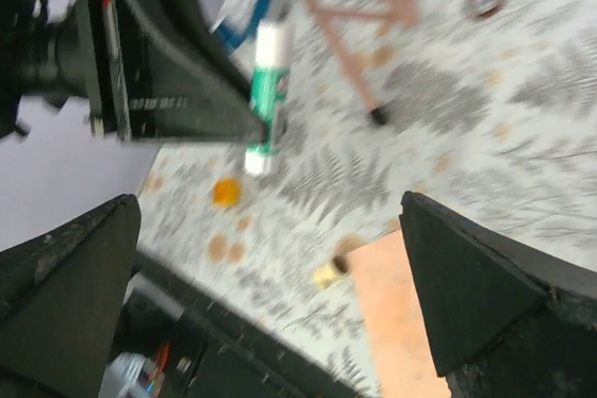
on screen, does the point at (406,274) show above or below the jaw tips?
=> Below
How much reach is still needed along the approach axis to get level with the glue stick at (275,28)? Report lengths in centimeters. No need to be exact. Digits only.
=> 11
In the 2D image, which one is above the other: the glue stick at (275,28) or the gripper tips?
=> The glue stick at (275,28)
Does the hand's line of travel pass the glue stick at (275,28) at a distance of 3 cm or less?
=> Yep
